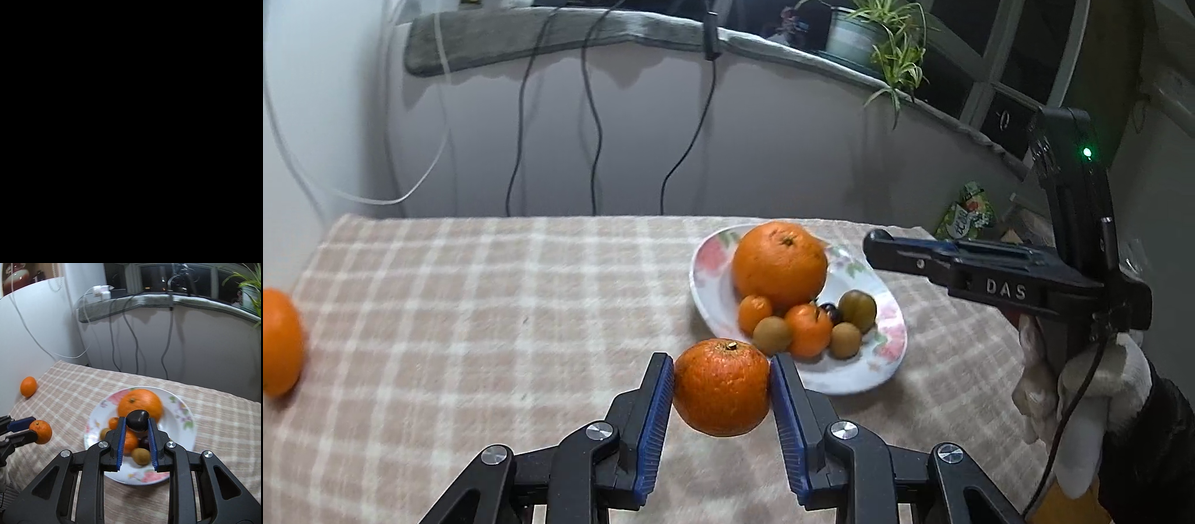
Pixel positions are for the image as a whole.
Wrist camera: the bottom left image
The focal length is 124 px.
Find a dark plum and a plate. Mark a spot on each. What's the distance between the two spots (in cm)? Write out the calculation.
Dark plum: pixel (138, 420), depth ≈ 11.7 cm
Plate: pixel (186, 436), depth ≈ 16.6 cm
Difference in the image plane ≈ 8.5 cm
Depth difference = 16.6 − 11.7 = 4.9 cm
Total distance = √(difference in the image plane² + depth difference²) = √(8.5² + 4.9²) = 9.8 cm
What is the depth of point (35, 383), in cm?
33.2
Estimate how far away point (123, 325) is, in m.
0.426
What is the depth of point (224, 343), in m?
0.304
